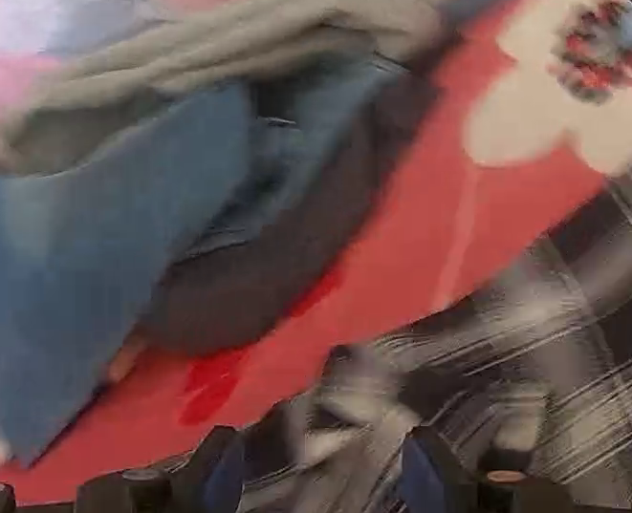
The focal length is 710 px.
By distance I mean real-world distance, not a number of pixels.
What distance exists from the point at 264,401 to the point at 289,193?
0.487ft

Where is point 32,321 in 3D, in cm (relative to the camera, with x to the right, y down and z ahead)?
(-18.4, 4.1, 43.8)

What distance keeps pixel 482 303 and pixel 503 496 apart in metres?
0.169

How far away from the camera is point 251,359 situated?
1.279ft

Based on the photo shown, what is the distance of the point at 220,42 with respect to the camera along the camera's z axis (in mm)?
452

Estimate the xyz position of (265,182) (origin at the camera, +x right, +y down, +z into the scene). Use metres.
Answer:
(-0.032, -0.047, 0.457)

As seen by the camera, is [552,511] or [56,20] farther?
[56,20]

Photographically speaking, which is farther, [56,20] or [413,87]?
[56,20]

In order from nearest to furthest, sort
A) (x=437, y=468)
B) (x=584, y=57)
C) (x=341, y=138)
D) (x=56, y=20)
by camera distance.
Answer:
(x=437, y=468) → (x=584, y=57) → (x=341, y=138) → (x=56, y=20)

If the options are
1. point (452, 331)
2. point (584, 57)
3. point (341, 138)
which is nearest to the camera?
point (452, 331)

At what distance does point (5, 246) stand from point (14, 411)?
0.411 ft

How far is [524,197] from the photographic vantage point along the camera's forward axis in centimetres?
33.0

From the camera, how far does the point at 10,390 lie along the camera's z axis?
46.3cm

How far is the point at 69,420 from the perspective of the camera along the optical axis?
1.531 feet

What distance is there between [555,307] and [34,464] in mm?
394

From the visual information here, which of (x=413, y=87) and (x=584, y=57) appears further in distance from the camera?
(x=413, y=87)

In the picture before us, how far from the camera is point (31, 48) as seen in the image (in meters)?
0.821

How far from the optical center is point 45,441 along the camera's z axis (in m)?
0.467

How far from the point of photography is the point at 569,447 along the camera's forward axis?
0.618ft

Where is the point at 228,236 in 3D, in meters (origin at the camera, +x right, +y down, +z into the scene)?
(-0.055, -0.013, 0.441)

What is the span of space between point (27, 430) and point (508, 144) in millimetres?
372

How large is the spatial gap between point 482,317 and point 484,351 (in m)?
0.015

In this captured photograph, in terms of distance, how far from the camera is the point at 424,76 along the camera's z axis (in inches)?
19.29
